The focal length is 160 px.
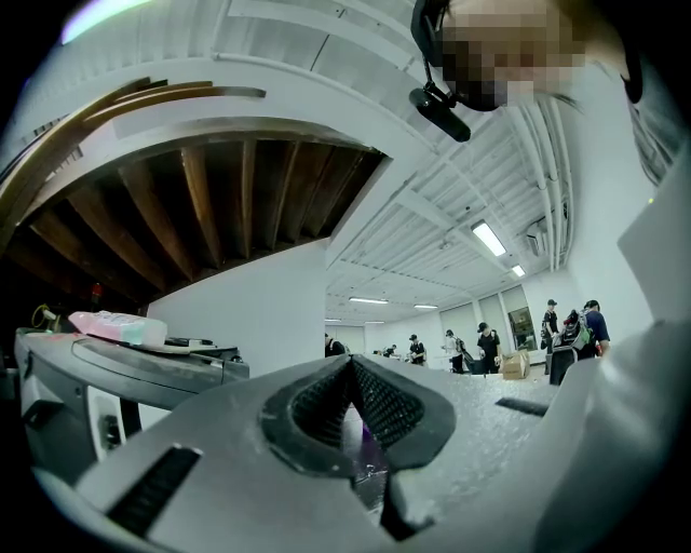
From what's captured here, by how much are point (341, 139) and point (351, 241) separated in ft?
4.23

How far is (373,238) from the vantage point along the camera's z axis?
7.870ft

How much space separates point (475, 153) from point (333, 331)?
5500mm

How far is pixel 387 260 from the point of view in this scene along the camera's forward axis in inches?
119.21

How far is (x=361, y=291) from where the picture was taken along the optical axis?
424.0 centimetres

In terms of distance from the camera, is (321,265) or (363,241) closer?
(321,265)

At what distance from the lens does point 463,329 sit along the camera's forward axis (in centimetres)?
493.0

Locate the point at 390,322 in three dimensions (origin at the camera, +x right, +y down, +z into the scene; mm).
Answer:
(1671, 1873, 6137)

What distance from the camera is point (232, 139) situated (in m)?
0.48

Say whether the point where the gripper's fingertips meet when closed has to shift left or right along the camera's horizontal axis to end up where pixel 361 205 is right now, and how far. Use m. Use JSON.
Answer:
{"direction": "right", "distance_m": 0.123}

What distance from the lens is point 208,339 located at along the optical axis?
1127 mm

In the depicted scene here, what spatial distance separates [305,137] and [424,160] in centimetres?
91.6

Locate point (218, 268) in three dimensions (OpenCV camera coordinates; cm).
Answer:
(-121.9, -5.9, 131.0)

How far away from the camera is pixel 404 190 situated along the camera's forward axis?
1333 millimetres

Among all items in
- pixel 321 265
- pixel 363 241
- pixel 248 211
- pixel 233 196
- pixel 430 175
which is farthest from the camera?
pixel 363 241

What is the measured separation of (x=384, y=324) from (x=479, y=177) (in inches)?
227.34

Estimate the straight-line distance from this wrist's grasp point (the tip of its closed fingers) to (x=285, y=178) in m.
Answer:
1.12

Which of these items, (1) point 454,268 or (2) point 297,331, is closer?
(2) point 297,331

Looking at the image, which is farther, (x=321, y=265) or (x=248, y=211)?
(x=321, y=265)

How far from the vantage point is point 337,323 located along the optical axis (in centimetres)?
549.7

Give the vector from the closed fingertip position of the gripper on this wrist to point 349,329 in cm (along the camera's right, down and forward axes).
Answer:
(5.2, 192.6, 553.8)

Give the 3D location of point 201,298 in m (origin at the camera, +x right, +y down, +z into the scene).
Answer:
(-1.332, 0.219, 1.188)

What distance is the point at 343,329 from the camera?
554.2cm

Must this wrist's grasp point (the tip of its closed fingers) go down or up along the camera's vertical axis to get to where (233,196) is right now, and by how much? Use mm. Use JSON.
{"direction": "up", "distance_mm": 530}

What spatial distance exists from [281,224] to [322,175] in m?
0.69

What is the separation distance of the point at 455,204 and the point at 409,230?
2.320 ft

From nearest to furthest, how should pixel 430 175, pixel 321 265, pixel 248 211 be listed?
pixel 248 211
pixel 430 175
pixel 321 265
